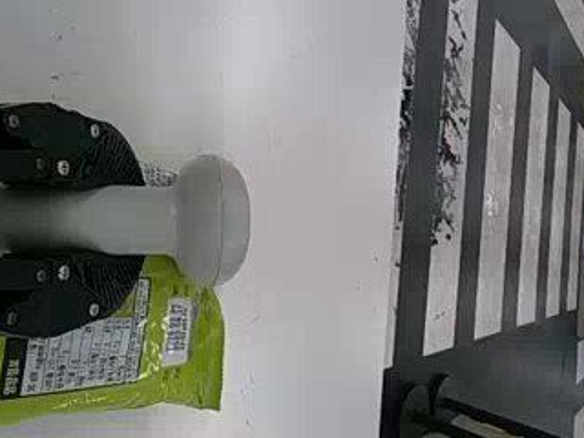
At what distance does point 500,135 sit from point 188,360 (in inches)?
128.15

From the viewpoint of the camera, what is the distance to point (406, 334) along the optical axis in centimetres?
209.6

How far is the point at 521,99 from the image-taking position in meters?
3.313

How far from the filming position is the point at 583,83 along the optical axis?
16.460ft

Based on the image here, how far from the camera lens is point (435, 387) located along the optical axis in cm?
236.4

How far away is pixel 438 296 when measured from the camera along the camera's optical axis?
7.740 ft

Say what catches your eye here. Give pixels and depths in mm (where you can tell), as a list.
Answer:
- white scanner (214,219)
- printed label (177,331): 235 mm

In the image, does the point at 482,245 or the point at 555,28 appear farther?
the point at 555,28

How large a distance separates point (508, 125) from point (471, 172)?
807 millimetres

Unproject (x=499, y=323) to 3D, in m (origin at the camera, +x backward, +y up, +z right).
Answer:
(-3.117, -0.802, 1.576)

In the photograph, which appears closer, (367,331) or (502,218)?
(367,331)

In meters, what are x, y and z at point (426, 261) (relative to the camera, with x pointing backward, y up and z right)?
(-2.220, -0.235, 0.731)

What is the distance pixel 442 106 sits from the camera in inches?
90.38

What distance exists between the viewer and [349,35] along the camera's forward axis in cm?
42.5

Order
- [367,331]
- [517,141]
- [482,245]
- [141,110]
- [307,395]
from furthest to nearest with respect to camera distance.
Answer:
1. [517,141]
2. [482,245]
3. [367,331]
4. [307,395]
5. [141,110]

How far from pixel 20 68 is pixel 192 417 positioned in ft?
0.874

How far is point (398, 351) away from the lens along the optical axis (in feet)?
6.738

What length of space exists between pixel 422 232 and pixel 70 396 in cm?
215.3
